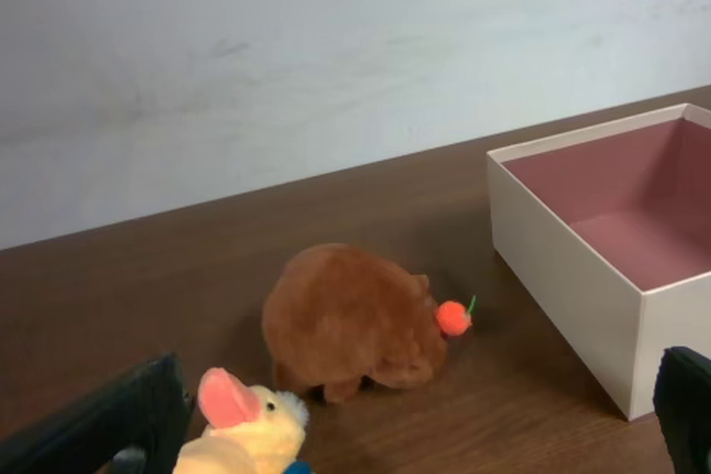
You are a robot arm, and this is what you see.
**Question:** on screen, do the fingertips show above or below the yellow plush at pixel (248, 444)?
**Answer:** In the camera image, the fingertips are above the yellow plush at pixel (248, 444).

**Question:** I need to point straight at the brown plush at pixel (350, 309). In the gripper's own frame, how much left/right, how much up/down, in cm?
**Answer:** Move 4.4 centimeters left and 10.8 centimeters down.

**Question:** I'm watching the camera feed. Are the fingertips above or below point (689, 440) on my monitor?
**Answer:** The fingertips appear above point (689, 440) in the camera image.

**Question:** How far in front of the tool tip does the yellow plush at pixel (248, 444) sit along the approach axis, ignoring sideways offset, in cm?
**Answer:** About 9.1 centimeters along the axis.

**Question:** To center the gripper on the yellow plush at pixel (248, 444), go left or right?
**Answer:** Left for the yellow plush at pixel (248, 444).

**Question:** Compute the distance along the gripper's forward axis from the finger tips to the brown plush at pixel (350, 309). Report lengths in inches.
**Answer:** I'd say 6.2 inches.

